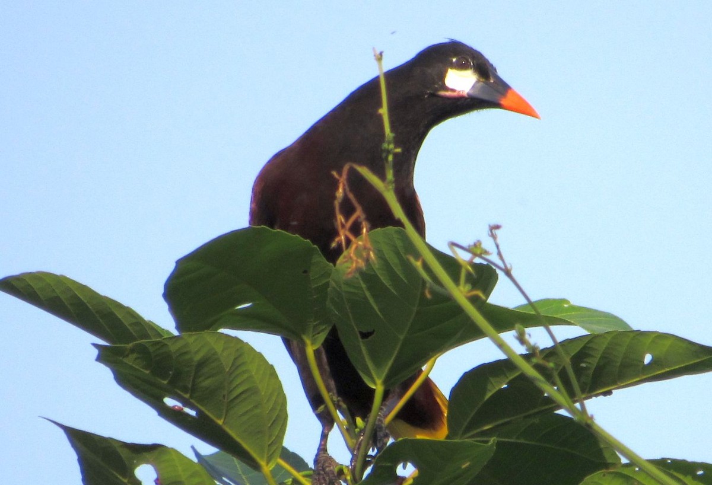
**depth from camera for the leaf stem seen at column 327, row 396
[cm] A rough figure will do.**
In camera coordinates, the leaf stem seen at column 327, row 396 has a depth of 77 cm.

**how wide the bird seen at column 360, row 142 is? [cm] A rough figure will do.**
The bird seen at column 360, row 142 measures 13 cm across.

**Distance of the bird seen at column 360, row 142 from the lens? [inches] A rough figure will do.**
Relative to the camera, the bird seen at column 360, row 142 sits at a depth of 42 in.

